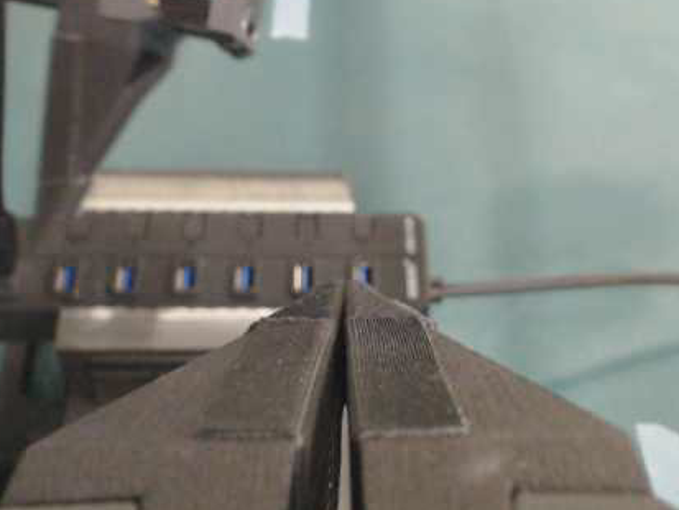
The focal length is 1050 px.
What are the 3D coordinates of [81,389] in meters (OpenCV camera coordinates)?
(-0.091, 0.048, 0.374)

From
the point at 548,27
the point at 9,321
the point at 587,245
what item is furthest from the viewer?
the point at 548,27

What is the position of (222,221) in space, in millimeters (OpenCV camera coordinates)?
(-43, -13, 391)

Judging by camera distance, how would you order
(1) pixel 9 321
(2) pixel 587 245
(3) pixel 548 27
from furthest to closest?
(3) pixel 548 27 → (2) pixel 587 245 → (1) pixel 9 321

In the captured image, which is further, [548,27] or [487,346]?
[548,27]

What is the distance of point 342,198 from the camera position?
0.404 m

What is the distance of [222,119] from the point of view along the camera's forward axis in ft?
1.623

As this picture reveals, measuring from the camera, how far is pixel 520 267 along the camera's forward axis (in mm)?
442

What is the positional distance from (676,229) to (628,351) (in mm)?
73

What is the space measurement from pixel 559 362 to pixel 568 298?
3.3cm

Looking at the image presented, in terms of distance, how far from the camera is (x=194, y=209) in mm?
399

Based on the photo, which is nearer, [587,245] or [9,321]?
[9,321]

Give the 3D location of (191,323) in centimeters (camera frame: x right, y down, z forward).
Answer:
(-5.1, 2.4, 36.4)

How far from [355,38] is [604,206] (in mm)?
158

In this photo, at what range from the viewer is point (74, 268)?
0.376 meters

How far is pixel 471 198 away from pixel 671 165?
0.324ft

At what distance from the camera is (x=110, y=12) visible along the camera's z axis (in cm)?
29.5

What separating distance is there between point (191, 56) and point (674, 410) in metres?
0.285

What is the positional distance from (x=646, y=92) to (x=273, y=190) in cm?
21.4

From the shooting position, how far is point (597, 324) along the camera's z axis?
423 millimetres

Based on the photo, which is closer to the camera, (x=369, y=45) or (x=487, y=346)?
(x=487, y=346)

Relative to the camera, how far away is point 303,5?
55.2cm

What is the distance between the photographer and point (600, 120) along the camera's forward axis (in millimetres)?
501
